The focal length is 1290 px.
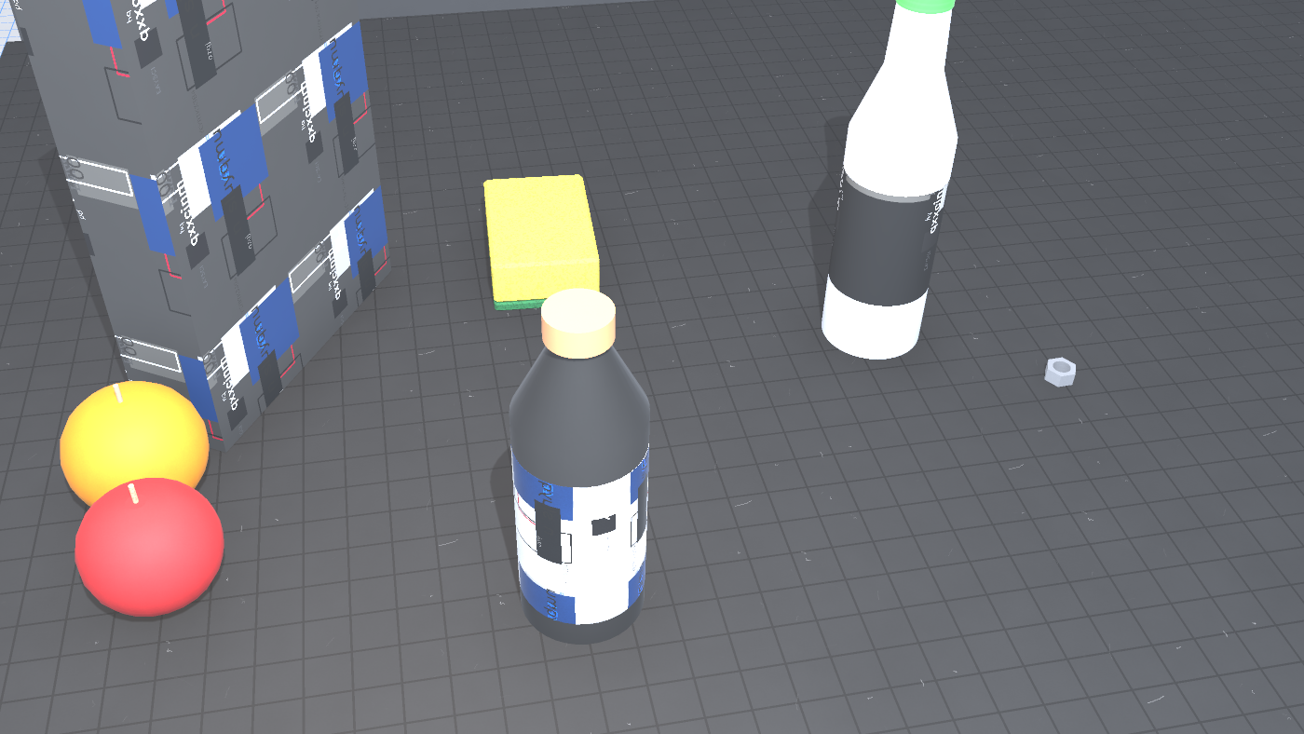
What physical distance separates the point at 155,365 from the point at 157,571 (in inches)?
5.46

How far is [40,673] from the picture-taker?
59.0 centimetres

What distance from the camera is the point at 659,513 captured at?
2.220 feet

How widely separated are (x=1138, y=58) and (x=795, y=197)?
0.389 meters

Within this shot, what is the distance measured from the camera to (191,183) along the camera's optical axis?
61.8 cm

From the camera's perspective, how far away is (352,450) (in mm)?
708

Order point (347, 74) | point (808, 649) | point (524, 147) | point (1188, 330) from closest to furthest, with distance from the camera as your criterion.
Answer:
point (808, 649) → point (347, 74) → point (1188, 330) → point (524, 147)

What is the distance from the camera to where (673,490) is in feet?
2.264

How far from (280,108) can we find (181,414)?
16.6 cm

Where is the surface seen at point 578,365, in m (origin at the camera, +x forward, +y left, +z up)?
(0.523, 0.030, 0.001)

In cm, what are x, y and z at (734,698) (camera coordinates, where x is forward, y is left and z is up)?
(58.9, -3.8, -15.1)

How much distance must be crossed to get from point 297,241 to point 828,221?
36.5 cm

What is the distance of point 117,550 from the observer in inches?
22.78

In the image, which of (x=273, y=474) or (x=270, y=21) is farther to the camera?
(x=273, y=474)

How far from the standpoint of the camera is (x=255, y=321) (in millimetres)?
699

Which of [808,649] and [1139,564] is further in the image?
[1139,564]

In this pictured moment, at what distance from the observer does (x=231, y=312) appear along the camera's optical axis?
2.216ft
